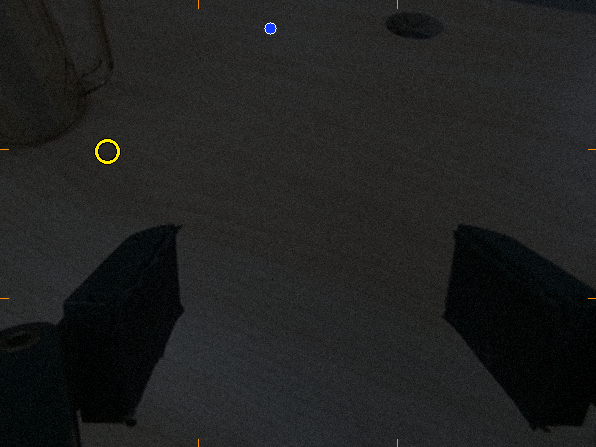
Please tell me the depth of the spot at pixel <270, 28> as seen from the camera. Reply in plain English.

The camera's distance to the spot at pixel <270, 28> comes out to 34.9 cm.

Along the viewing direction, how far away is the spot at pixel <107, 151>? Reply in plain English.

The camera is separated from the spot at pixel <107, 151> by 24.9 cm.

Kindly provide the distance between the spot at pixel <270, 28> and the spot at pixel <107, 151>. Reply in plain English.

The distance of the spot at pixel <270, 28> from the spot at pixel <107, 151> is about 18.6 cm.

